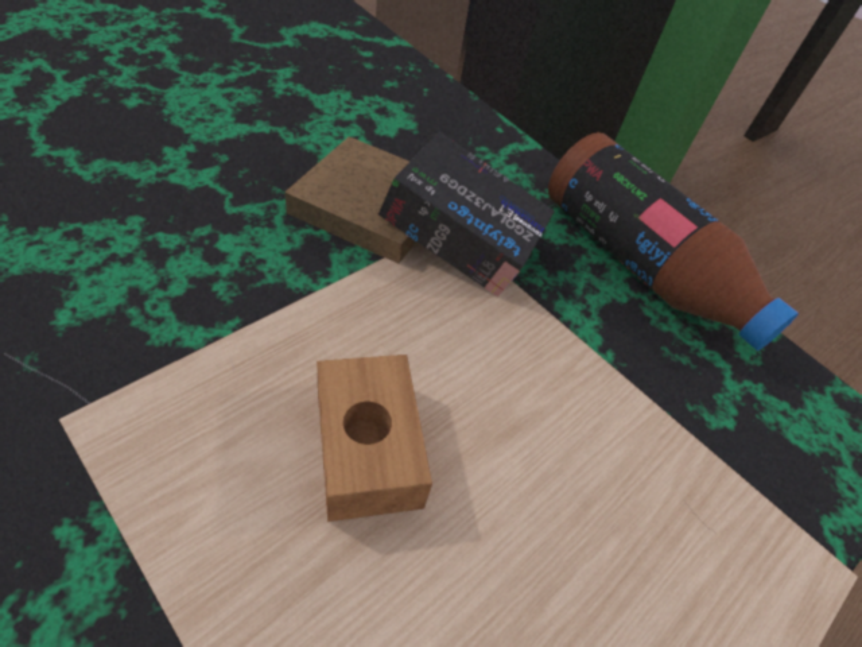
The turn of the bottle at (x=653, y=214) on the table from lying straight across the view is 55 deg.
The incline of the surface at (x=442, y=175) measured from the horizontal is 15 deg.
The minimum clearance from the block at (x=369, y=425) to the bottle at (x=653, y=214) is 17 cm.
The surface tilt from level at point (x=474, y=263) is 90 deg.
